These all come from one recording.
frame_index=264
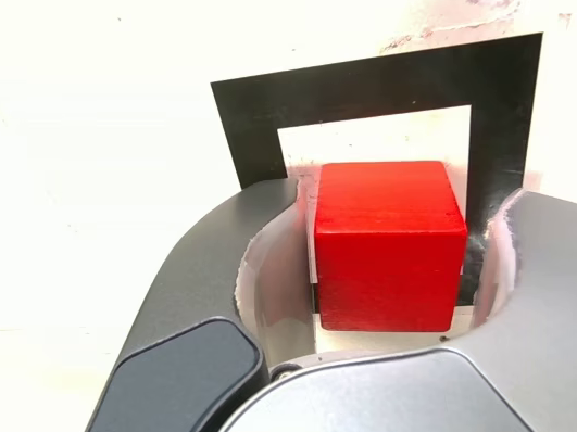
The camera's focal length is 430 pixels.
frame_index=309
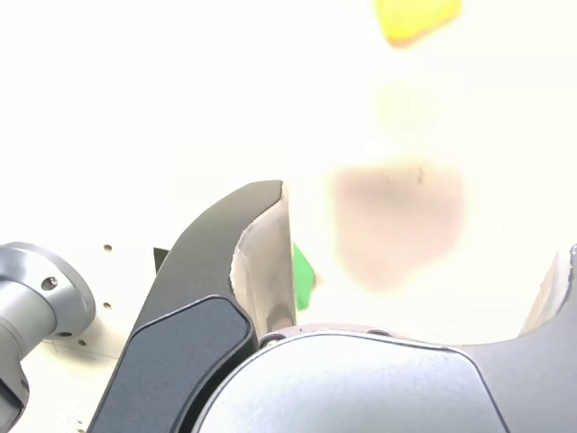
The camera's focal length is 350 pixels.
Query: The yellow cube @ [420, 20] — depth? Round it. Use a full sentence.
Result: From the viewpoint of this photo, the yellow cube @ [420, 20] is 14 cm away.
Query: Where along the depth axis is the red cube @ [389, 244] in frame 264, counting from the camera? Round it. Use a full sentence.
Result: Along the camera's viewing axis, the red cube @ [389, 244] in frame 264 is 11 cm out.
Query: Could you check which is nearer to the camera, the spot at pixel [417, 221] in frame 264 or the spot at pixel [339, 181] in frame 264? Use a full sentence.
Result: Looking at the spot at pixel [417, 221] in frame 264 and the spot at pixel [339, 181] in frame 264, the camera sits closer to the spot at pixel [417, 221] in frame 264.
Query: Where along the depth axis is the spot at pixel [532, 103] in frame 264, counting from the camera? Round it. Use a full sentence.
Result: Judging by eye, the spot at pixel [532, 103] in frame 264 is 13 cm from the camera.
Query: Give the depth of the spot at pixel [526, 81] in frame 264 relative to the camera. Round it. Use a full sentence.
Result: Measured from the camera, the spot at pixel [526, 81] in frame 264 is 12 cm away.
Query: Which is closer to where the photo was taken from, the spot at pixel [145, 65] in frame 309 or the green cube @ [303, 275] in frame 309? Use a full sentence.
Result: Depth-wise, of the spot at pixel [145, 65] in frame 309 and the green cube @ [303, 275] in frame 309, the nearer is the spot at pixel [145, 65] in frame 309.
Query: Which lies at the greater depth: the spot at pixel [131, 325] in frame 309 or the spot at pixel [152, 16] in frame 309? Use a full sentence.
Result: Comparing the spot at pixel [131, 325] in frame 309 with the spot at pixel [152, 16] in frame 309, the object at greater depth is the spot at pixel [131, 325] in frame 309.
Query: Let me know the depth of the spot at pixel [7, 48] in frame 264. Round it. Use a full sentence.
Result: The range from the camera to the spot at pixel [7, 48] in frame 264 is 14 cm.
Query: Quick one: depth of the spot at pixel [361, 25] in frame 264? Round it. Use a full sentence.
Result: The spot at pixel [361, 25] in frame 264 has a depth from the camera of 12 cm.
